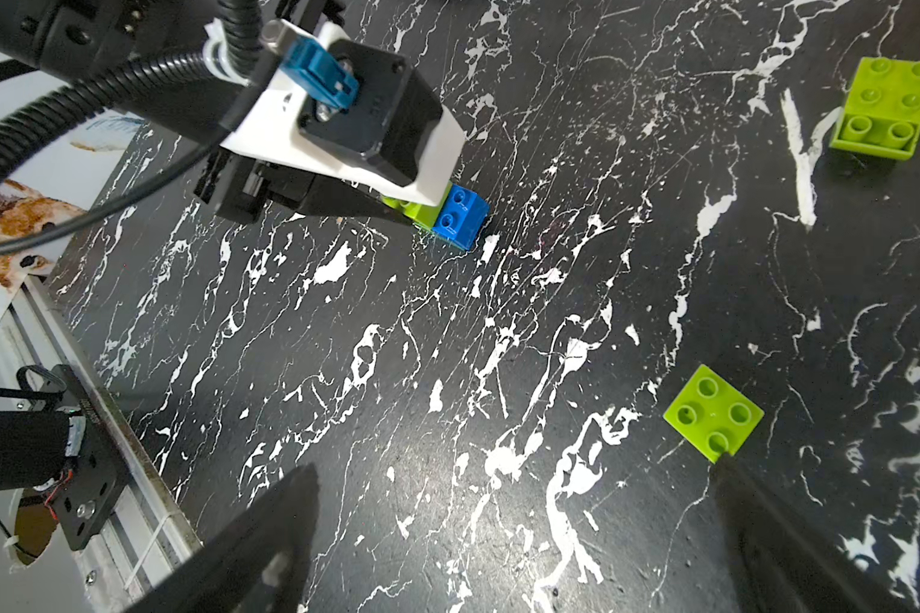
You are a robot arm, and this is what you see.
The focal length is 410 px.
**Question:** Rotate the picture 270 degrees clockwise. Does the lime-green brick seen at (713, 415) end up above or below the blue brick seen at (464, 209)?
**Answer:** above

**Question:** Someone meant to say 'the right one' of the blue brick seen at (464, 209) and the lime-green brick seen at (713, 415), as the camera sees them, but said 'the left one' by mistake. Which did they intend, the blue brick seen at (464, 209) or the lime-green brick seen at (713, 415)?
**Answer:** the lime-green brick

